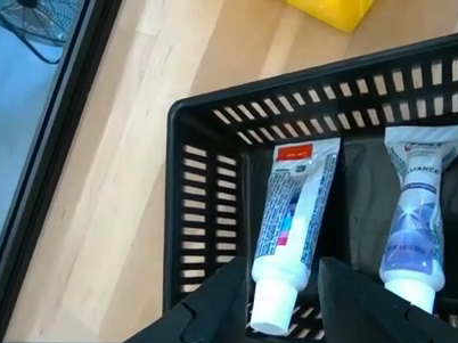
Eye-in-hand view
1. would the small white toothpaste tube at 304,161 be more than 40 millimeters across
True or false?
False
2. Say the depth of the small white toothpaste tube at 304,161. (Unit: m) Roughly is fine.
0.19 meters
